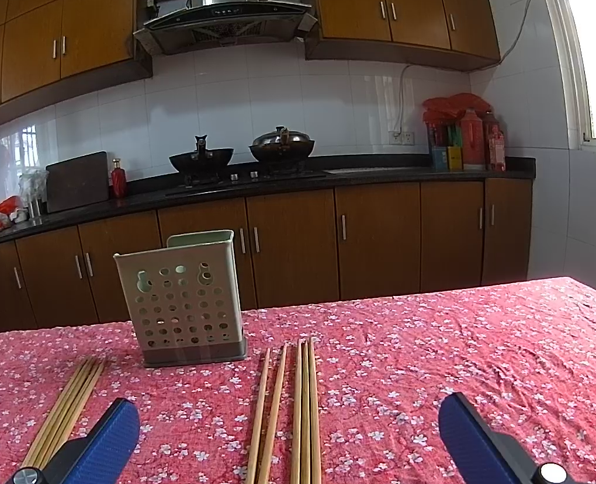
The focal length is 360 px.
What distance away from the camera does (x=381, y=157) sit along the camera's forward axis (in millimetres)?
2176

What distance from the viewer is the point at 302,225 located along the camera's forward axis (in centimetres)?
158.9

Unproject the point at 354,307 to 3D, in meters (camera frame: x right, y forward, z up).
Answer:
(0.087, 0.545, -0.100)

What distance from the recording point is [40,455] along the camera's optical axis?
230 millimetres

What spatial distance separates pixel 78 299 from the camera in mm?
1469

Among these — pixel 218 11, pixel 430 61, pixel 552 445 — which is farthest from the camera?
pixel 430 61

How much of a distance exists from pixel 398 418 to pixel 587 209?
5.719 feet

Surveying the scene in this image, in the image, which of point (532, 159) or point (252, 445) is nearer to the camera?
point (252, 445)

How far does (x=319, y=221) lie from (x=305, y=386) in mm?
1278

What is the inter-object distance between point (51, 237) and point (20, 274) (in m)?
0.28

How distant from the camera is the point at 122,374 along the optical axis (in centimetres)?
38.4

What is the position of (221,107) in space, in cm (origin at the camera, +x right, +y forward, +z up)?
(-43.7, 197.8, 79.4)

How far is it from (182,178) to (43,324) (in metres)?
1.12

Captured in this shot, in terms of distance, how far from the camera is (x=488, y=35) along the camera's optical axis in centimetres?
174.8

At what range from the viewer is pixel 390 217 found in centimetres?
164.5

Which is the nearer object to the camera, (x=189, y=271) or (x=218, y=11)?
(x=189, y=271)

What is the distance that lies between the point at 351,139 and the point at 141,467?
2113 millimetres

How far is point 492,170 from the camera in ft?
5.66

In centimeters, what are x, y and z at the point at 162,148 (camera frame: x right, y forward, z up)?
(-77.8, 196.5, 56.6)

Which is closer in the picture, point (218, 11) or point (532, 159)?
point (218, 11)

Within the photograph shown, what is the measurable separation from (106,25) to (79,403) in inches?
73.71

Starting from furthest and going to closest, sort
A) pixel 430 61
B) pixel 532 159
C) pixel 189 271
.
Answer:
pixel 430 61 → pixel 532 159 → pixel 189 271

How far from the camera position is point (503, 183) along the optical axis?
1702mm
